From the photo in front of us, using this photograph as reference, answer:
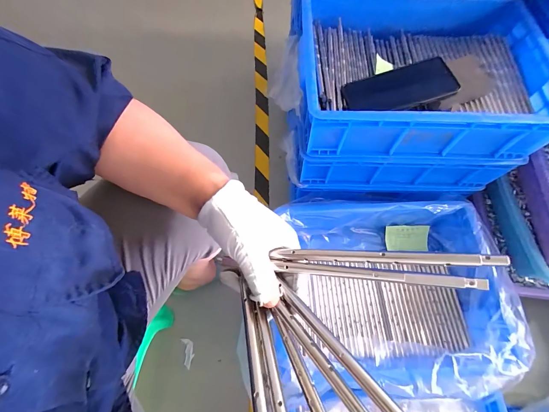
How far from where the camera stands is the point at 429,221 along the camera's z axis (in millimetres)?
597

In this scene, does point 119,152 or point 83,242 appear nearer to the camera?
point 83,242

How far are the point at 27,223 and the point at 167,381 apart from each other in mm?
546

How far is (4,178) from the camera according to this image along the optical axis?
0.176 m

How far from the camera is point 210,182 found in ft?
0.811

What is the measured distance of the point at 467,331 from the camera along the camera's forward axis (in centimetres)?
53.3

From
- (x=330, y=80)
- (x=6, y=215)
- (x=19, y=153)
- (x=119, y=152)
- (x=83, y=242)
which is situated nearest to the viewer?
(x=6, y=215)

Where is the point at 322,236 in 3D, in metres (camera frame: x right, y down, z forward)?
(0.112, 0.072, 0.634)

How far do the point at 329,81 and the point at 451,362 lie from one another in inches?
19.87

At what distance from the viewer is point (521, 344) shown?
438 mm

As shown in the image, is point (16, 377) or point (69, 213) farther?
point (69, 213)

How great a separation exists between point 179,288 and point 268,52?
3.002ft

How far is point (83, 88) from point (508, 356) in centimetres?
67.2

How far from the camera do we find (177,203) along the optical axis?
0.898ft

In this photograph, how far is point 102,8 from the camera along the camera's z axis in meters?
1.331

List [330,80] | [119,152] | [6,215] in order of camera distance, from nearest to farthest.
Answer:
[6,215] → [119,152] → [330,80]

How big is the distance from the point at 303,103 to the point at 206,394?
2.094ft

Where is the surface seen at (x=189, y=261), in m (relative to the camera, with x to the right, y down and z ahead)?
(-0.120, 0.079, 0.383)

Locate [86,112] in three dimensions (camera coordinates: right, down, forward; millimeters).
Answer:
(-171, -85, 247)

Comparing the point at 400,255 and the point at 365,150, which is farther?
the point at 365,150

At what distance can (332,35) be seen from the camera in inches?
20.26

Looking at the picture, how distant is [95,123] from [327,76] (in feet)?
1.163

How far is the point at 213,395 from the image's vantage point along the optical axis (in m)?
0.585
